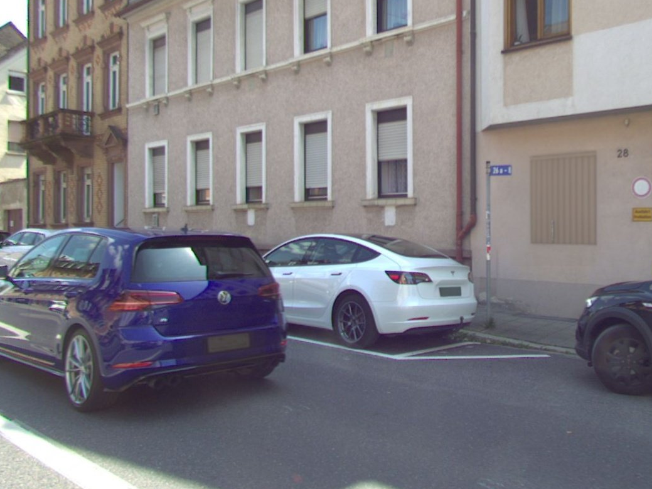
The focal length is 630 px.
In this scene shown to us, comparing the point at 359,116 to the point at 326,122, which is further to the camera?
the point at 326,122

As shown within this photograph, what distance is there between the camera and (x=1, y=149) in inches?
1449

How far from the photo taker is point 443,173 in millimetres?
11579

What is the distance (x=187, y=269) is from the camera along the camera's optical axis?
4524 millimetres

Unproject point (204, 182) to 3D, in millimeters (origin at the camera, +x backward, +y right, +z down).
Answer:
(-18102, -3366, -1714)

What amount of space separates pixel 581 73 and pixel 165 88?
13.5m

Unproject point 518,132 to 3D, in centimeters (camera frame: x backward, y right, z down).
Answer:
(-1039, 331, -186)

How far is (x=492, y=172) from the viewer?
424 inches

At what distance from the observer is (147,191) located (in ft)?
66.1

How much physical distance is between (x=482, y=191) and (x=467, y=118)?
135 centimetres

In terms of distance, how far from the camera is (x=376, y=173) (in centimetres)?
1305

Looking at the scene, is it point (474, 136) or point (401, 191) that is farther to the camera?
point (401, 191)

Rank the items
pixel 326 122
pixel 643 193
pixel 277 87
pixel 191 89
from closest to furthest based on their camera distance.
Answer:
pixel 643 193 < pixel 326 122 < pixel 277 87 < pixel 191 89

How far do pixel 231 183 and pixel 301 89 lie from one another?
350 cm

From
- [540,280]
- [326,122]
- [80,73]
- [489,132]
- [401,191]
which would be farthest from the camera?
[80,73]

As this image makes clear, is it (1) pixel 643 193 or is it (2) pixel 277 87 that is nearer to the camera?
(1) pixel 643 193

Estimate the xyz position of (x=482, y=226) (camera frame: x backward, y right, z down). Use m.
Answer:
(-10.96, 2.81, -0.30)

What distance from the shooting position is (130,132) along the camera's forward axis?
20.9 metres

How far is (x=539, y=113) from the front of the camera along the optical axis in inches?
376

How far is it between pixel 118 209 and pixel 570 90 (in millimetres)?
17177

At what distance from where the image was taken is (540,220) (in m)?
10.6

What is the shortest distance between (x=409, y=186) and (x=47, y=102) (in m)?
18.9

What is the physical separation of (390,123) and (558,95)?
13.8 ft
